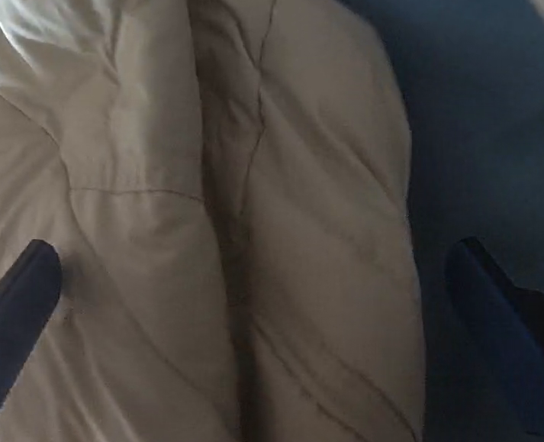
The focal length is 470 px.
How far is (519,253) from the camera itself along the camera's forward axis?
127 millimetres

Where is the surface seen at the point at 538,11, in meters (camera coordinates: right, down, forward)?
(0.086, -0.061, 0.120)

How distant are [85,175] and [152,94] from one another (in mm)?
30

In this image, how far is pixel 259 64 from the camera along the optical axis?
0.131 m

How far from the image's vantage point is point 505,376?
0.288 feet

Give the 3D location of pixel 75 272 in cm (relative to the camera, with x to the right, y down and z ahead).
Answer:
(-5.1, 1.6, 11.7)

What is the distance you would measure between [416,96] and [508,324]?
9.2 centimetres

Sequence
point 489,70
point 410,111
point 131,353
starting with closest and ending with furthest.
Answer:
point 131,353 < point 489,70 < point 410,111

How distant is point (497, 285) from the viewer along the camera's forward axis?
0.311 ft

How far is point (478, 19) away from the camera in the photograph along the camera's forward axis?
0.135 meters

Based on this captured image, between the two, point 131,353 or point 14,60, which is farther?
point 14,60

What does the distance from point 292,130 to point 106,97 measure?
5.4cm

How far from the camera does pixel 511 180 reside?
12.9cm

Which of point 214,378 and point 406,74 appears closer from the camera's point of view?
point 214,378

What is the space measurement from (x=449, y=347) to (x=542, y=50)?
98 mm

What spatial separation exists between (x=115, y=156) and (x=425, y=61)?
10.7 cm

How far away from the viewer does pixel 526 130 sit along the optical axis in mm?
125

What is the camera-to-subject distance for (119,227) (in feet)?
0.375

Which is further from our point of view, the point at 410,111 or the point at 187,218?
the point at 410,111

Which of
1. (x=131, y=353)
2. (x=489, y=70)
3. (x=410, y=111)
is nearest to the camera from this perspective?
(x=131, y=353)

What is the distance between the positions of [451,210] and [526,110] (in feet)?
0.129

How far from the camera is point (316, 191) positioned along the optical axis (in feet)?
0.392

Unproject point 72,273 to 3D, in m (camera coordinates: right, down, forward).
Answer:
(-0.053, 0.016, 0.117)
